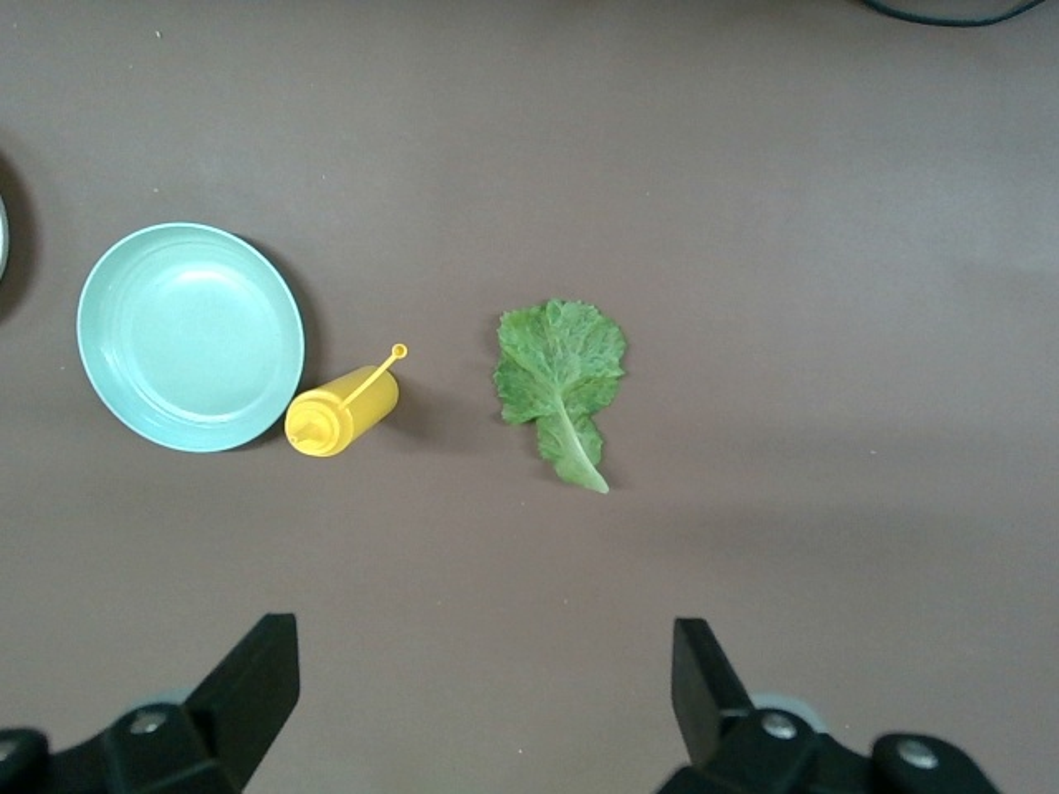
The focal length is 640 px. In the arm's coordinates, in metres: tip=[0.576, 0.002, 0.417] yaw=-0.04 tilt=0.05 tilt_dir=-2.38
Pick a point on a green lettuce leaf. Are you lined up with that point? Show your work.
Green lettuce leaf: pixel (560, 371)
Spot straight below the gripper: (531, 399)
Error right in the image ~ 0.025 m
Error up in the image ~ 0.025 m
Image right, in the arm's axes = (cos(yaw), sin(yaw)) = (cos(-0.04), sin(-0.04)) = (0.999, -0.040)
Image up, in the arm's axes = (-sin(yaw), cos(yaw)) = (0.040, 0.999)
Move = error right * image right + error up * image up = 0.025 * (0.999, -0.040) + 0.025 * (0.040, 0.999) = (0.026, 0.024) m
Target = tip + move = (0.576, 0.002) + (0.026, 0.024) = (0.602, 0.026) m
Distance to move = sqrt(0.026**2 + 0.024**2) = 0.035 m
Lined up (within 0.02 m)? 0.035 >= 0.02, so no
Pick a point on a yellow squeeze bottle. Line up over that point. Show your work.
Yellow squeeze bottle: pixel (336, 412)
Spot straight below the gripper: (531, 399)
Error right in the image ~ -0.128 m
Error up in the image ~ 0.012 m, ignoring height (the point only appears below the landing spot because of the viewpoint)
Image right, in the arm's axes = (cos(yaw), sin(yaw)) = (cos(-0.04), sin(-0.04)) = (0.999, -0.040)
Image up, in the arm's axes = (-sin(yaw), cos(yaw)) = (0.040, 0.999)
Move = error right * image right + error up * image up = -0.128 * (0.999, -0.040) + 0.012 * (0.040, 0.999) = (-0.127, 0.017) m
Target = tip + move = (0.576, 0.002) + (-0.127, 0.017) = (0.449, 0.019) m
Distance to move = sqrt((-0.127)**2 + 0.017**2) = 0.128 m
Lined up already (within 0.02 m)? 0.128 >= 0.02, so no
